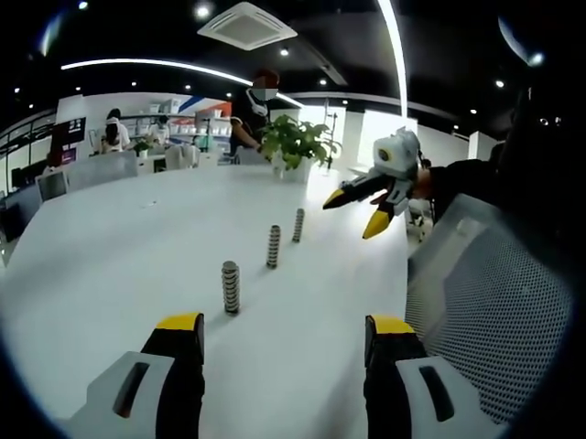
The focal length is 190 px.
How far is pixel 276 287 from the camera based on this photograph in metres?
0.220

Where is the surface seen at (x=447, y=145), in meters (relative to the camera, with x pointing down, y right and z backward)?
(-1.968, 3.858, -3.258)

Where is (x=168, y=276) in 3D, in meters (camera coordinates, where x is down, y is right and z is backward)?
(0.063, -0.150, -0.201)

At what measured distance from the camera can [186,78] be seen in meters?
3.299

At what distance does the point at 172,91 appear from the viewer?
10.852 ft

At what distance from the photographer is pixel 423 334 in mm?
156

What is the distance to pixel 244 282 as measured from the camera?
0.222m

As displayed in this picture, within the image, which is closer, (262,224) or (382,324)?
(382,324)

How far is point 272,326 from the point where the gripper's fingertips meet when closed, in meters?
0.066

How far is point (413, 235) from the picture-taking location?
275.9 cm

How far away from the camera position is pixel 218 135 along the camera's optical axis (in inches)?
161.96

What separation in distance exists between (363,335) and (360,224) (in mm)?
342

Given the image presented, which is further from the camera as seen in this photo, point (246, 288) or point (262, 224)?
point (262, 224)

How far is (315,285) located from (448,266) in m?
0.198

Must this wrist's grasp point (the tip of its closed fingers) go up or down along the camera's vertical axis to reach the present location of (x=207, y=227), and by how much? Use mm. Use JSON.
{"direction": "up", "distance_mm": 57}

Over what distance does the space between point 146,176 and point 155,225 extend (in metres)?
0.729

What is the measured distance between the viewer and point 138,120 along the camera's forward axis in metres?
2.996

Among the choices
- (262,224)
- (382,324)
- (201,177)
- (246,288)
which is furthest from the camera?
(201,177)

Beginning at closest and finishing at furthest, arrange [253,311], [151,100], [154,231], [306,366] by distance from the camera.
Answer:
[306,366], [253,311], [154,231], [151,100]

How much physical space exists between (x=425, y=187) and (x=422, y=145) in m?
4.903

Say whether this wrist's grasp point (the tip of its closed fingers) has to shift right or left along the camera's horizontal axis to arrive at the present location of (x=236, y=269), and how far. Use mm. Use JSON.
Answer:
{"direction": "left", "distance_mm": 48}

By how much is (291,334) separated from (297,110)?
244.31 inches

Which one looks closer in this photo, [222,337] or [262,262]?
[222,337]

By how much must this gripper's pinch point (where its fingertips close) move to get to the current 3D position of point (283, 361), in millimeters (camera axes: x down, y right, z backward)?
(53, -9, -15)

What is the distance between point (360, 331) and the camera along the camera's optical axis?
166 mm

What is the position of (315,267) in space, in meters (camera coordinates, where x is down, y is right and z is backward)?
(0.058, 0.037, -0.269)

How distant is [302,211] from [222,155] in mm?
3994
